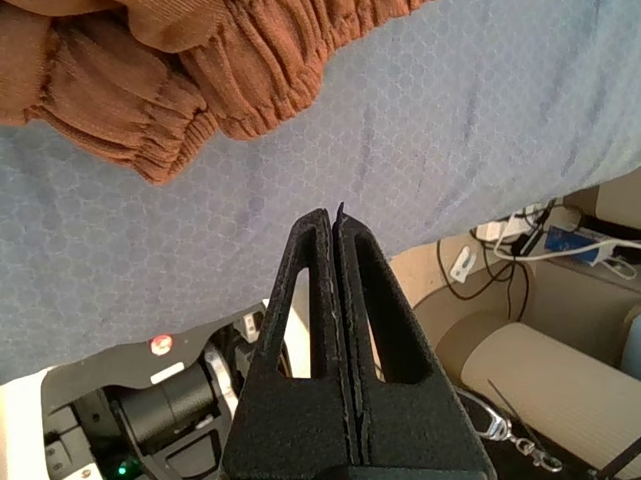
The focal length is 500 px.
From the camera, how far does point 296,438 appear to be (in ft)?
0.242

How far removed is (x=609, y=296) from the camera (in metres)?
1.261

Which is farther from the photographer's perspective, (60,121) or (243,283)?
(243,283)

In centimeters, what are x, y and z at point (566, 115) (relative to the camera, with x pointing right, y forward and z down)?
(15.0, 31.8, -7.6)

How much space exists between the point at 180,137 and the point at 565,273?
1.393 meters

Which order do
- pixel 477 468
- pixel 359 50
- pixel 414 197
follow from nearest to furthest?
pixel 477 468
pixel 359 50
pixel 414 197

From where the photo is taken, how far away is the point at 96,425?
61.7 centimetres

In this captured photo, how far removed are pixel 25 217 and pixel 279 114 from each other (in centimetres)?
8.5

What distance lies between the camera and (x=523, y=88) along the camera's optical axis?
27.6 centimetres

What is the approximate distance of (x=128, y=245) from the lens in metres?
0.174

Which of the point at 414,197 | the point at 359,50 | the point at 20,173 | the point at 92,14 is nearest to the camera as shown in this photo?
the point at 92,14

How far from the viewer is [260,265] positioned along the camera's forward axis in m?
0.227

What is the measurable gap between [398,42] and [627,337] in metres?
1.276

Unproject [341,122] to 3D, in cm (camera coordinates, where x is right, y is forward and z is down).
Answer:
(0.8, 21.0, -4.9)

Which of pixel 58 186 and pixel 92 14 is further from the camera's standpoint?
pixel 58 186

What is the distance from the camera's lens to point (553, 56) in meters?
0.281

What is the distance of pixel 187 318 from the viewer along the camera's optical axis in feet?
0.756

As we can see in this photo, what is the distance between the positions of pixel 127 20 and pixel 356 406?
0.096 meters

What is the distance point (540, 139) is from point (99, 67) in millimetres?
273

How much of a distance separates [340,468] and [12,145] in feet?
0.427

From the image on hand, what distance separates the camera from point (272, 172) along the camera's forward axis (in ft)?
0.653

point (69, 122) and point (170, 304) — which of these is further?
point (170, 304)

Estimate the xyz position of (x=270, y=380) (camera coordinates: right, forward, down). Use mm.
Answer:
(-8, 81, 23)
